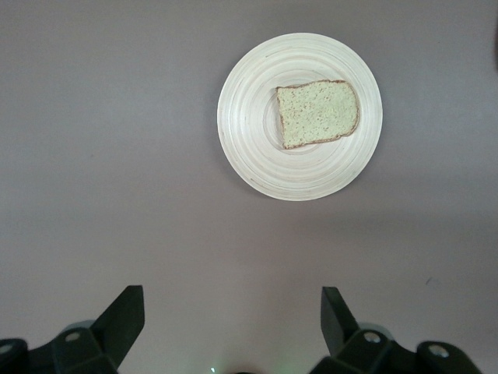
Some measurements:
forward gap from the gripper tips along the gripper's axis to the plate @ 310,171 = 43cm
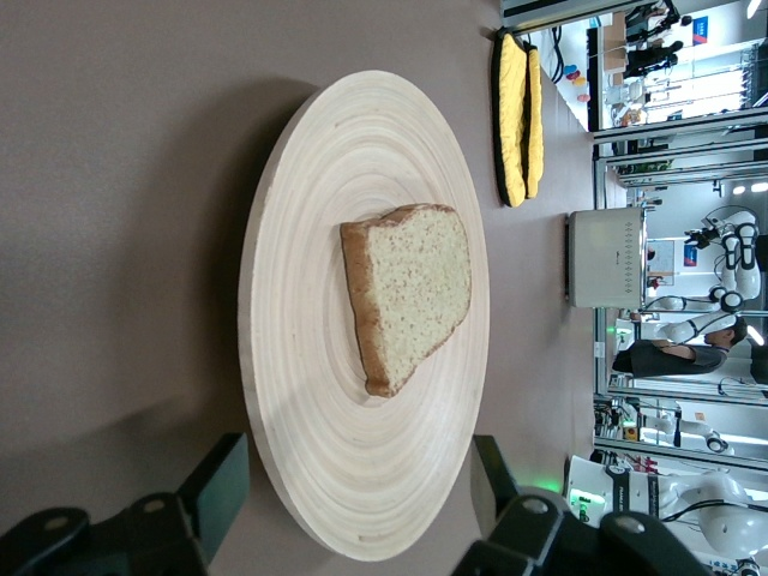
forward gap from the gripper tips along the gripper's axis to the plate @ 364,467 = 12cm
